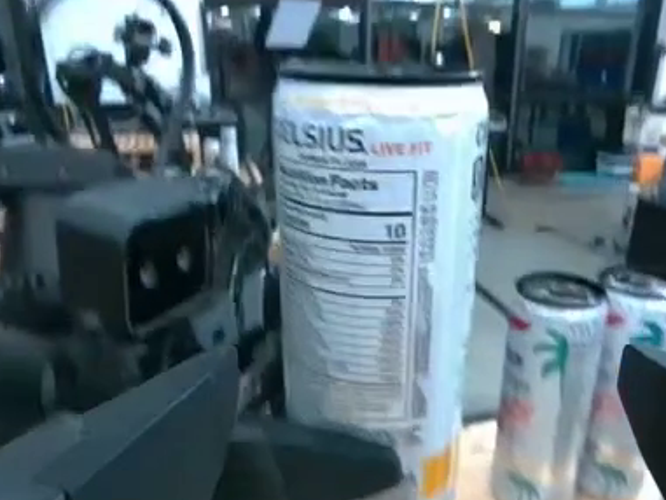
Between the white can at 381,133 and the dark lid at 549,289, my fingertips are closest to the white can.
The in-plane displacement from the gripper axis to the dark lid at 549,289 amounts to 0.086 m right and 0.072 m down.
